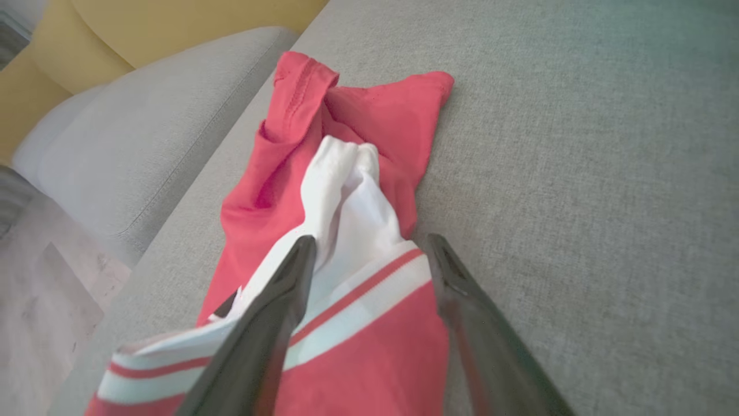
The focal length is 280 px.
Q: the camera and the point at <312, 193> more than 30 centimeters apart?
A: no
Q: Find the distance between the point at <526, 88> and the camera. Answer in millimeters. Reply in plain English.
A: The distance between the lens and the point at <526, 88> is 173 millimeters.
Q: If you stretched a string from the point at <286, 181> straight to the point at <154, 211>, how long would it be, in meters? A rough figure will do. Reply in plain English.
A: The straight-line distance between the point at <286, 181> and the point at <154, 211> is 0.42 meters.
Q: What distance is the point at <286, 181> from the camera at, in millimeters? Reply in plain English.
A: From where the picture was taken, the point at <286, 181> is about 147 millimeters away.
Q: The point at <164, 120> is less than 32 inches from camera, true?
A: yes
